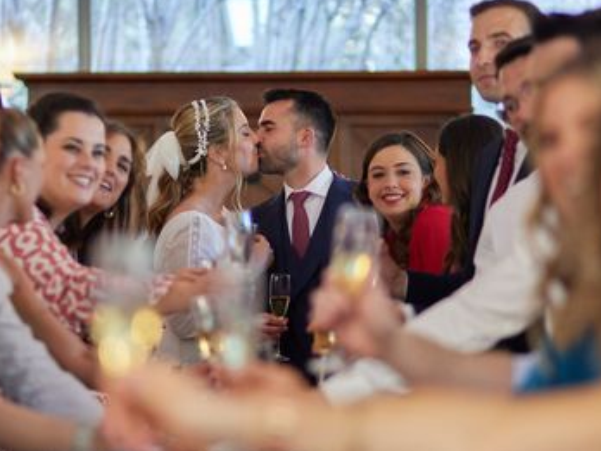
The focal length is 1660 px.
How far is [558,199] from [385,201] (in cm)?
422

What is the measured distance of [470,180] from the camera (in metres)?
5.63

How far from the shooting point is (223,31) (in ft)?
34.1

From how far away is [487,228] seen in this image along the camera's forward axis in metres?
4.03

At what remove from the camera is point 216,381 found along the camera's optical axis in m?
3.15

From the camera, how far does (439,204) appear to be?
6758 mm

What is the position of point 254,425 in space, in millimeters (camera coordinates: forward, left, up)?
(1672, 46, -202)

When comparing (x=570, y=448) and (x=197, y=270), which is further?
(x=197, y=270)

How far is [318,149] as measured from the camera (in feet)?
21.2

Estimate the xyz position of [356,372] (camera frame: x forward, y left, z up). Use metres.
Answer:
(3.25, -0.11, -0.29)

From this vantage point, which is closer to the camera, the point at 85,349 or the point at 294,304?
the point at 85,349

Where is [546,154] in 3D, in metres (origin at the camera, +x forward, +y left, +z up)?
(2.37, -0.35, 0.10)

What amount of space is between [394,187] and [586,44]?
3.73 metres

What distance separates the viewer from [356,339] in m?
2.43

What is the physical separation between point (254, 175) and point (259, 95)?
1.87 feet

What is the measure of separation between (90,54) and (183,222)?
5.19m

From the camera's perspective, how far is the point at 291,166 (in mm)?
6409

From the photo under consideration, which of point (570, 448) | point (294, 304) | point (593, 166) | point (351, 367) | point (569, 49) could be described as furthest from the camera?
point (294, 304)

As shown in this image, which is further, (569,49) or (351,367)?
(351,367)

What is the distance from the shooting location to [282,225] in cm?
624

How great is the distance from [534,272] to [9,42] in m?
7.72

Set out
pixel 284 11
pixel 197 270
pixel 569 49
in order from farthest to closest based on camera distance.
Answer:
1. pixel 284 11
2. pixel 197 270
3. pixel 569 49

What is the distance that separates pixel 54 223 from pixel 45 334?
1.00m
